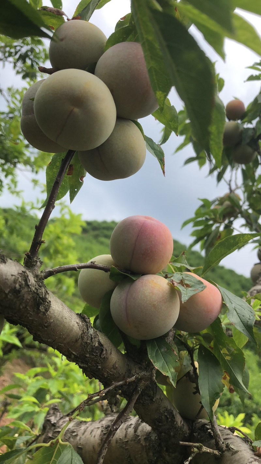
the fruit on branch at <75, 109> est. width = 0.051 m
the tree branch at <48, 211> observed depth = 0.303 m
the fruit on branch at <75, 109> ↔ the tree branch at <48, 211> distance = 0.069 m
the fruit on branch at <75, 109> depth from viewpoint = 0.294 m
